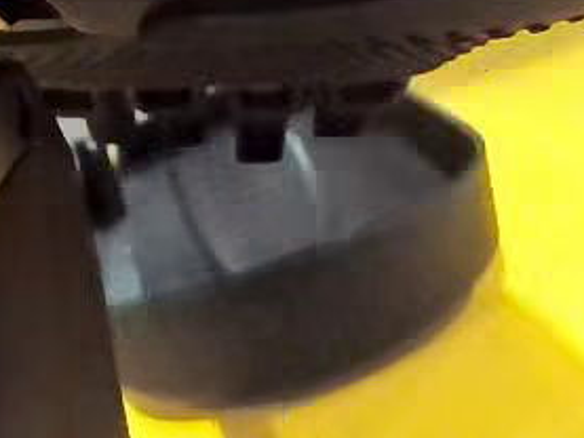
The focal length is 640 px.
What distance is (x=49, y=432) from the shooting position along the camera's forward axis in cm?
6.0

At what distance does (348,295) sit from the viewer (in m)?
0.182

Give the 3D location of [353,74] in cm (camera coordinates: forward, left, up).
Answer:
(8.3, -0.7, 1.8)

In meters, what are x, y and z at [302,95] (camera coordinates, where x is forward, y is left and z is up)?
(0.106, -0.002, 0.020)

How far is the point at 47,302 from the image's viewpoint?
0.063 meters

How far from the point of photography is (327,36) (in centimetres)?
6.9

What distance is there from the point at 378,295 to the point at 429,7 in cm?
12.7

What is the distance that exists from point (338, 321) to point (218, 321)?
3.3 centimetres

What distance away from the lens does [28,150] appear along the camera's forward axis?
61 millimetres

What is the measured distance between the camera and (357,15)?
65mm

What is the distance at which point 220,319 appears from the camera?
6.91 inches

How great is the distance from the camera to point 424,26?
6.8 centimetres

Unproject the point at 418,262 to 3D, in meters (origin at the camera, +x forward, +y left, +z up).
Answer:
(0.188, -0.034, -0.012)

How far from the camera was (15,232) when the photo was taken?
0.189ft
